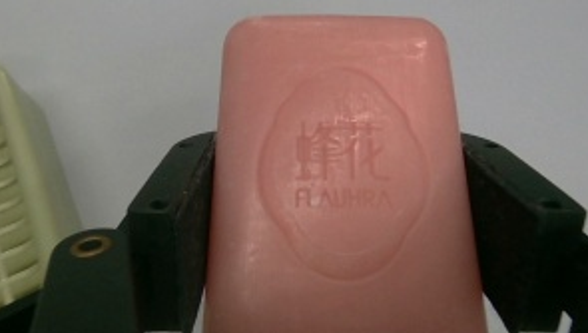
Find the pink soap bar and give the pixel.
(343, 200)
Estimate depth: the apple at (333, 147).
no apple visible
